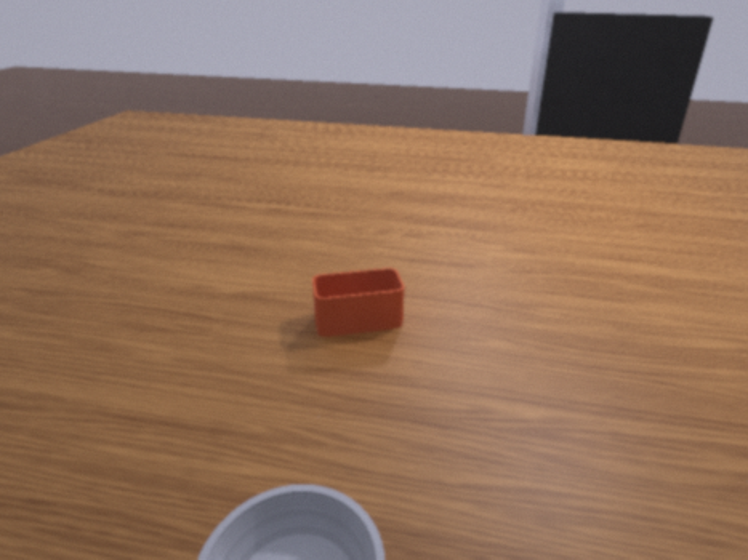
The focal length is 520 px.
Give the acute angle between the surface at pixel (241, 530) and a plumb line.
20 degrees
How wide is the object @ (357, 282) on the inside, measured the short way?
3.1 centimetres
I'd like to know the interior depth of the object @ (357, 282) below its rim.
3.2 centimetres
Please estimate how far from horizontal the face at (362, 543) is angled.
69 degrees
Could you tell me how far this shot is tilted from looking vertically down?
59 degrees
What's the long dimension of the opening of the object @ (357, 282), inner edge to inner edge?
6.3 centimetres
